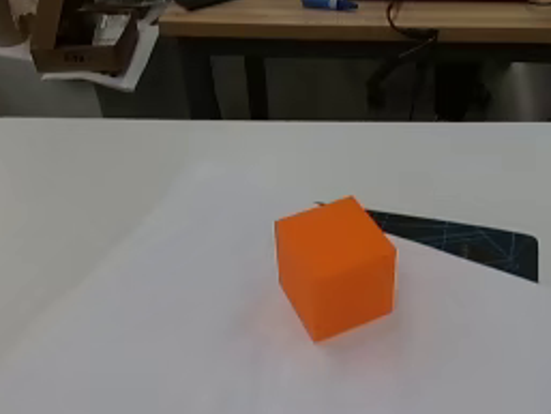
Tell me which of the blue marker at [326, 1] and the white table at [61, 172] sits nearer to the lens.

white table

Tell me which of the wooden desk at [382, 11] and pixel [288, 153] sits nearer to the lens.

pixel [288, 153]

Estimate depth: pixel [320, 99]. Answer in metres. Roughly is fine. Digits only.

2.43

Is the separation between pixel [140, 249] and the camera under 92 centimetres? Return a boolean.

True

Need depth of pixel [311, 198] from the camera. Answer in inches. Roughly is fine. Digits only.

26

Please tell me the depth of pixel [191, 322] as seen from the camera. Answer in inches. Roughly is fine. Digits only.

15

